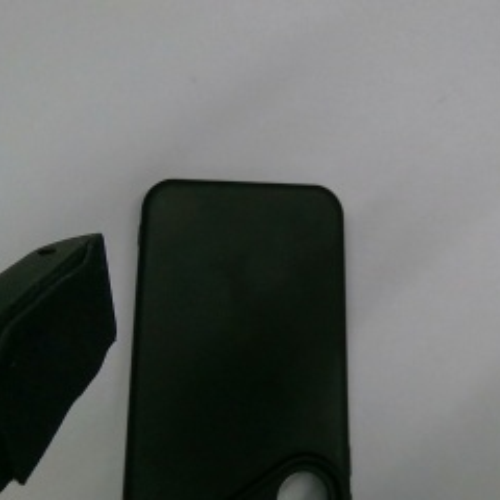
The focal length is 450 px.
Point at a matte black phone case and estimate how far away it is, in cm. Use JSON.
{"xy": [238, 392], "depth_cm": 16.1}
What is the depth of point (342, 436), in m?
0.166
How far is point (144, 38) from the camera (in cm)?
19.3
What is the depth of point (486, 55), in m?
0.218
